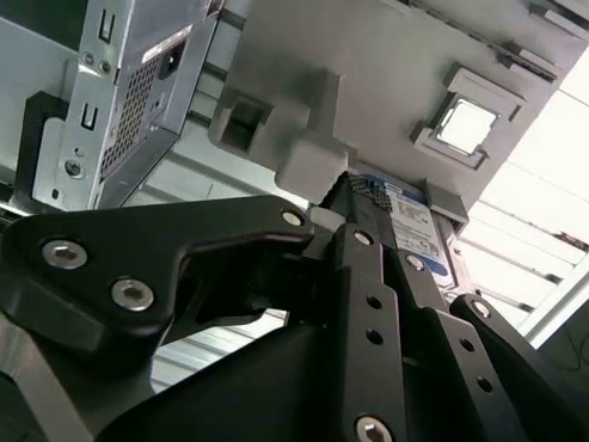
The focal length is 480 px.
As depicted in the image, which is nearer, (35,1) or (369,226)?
(369,226)

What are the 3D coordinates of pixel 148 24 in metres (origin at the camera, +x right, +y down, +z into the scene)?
(-0.058, -0.079, 0.196)

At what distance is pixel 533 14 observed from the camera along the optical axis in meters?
0.303

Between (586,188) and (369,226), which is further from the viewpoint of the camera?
(586,188)

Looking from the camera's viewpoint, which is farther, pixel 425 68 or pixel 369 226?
pixel 425 68

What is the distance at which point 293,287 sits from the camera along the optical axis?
0.110m

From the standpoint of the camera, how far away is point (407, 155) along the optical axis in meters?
0.364

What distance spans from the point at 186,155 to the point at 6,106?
18.5 centimetres

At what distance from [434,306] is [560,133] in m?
0.310

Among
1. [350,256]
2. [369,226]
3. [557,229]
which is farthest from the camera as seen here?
[557,229]

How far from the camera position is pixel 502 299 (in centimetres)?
43.8

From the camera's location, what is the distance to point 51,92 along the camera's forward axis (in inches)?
8.14

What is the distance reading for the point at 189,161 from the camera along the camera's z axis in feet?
1.300

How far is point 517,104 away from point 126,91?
0.263 metres

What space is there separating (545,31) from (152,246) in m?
0.323

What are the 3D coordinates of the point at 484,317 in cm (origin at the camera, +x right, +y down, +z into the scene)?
(4.6, 2.3, 11.2)

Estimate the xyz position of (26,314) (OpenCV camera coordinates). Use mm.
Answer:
(-39, 14, 71)

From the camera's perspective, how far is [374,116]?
0.351m

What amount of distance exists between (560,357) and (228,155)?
1603 millimetres

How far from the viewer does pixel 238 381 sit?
7.1cm

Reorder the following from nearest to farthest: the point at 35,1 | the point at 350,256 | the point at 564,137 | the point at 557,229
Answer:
the point at 350,256 → the point at 35,1 → the point at 564,137 → the point at 557,229

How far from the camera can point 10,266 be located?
70mm

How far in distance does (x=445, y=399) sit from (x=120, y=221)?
6.6cm
